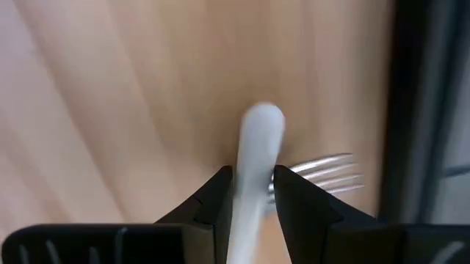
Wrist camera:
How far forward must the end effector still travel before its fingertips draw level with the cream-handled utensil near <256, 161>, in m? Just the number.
0.005
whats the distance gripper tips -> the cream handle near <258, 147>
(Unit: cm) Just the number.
1.2
